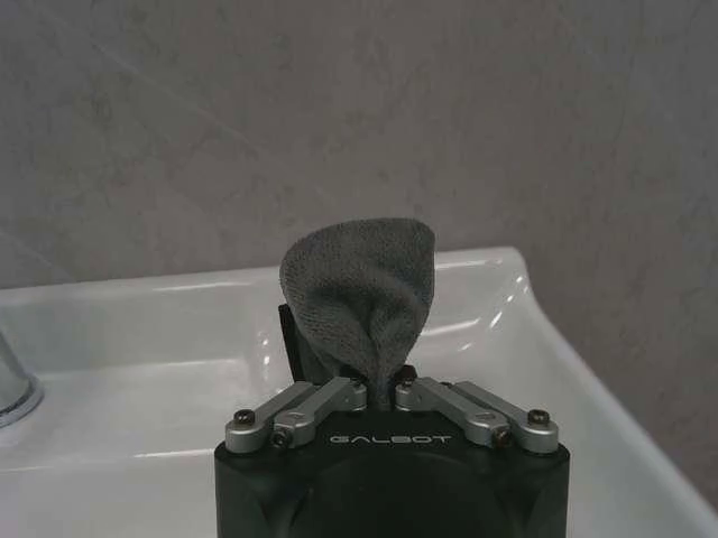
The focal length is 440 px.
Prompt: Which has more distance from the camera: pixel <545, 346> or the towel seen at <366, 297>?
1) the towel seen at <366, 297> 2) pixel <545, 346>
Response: 2

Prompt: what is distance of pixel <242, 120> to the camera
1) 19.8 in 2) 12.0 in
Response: 2

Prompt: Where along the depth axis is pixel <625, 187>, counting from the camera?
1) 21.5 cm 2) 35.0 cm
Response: 2

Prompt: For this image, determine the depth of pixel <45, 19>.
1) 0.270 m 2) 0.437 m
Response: 1

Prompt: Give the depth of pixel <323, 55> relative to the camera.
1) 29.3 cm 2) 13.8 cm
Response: 1

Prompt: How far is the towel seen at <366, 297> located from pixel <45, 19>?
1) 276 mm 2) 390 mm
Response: 1

